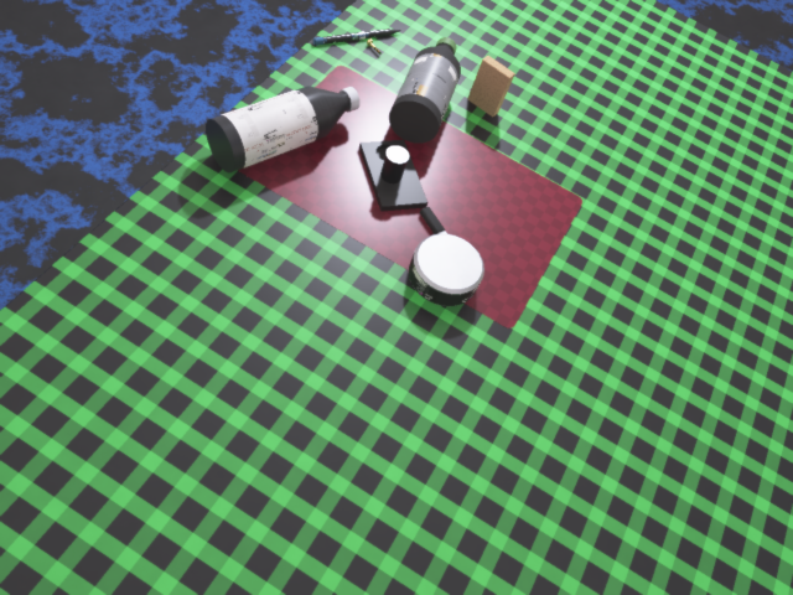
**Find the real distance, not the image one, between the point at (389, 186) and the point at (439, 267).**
14.7 centimeters

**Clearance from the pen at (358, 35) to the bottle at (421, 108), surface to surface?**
7.5 centimeters

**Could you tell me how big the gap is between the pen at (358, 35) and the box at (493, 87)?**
15.3 centimeters

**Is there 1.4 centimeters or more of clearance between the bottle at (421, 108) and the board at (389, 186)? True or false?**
false

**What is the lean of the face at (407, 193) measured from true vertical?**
90 deg

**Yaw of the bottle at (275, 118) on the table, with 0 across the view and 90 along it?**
38 deg

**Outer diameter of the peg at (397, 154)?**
2.8 centimeters

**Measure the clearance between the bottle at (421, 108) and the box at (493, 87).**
2.1 centimeters

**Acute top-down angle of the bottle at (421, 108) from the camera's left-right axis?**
73 deg

